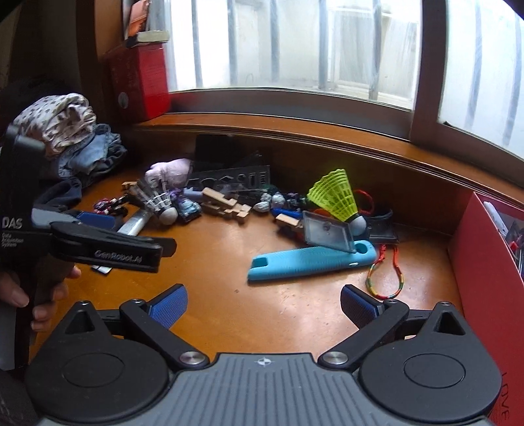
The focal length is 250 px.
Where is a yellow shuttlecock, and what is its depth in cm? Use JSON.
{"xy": [331, 193], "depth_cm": 30.0}
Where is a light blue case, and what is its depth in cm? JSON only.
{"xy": [308, 261], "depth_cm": 25.9}
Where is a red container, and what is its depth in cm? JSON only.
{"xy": [139, 77], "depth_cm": 42.4}
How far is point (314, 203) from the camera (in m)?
0.324
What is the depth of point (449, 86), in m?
0.289
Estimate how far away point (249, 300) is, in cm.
23.9
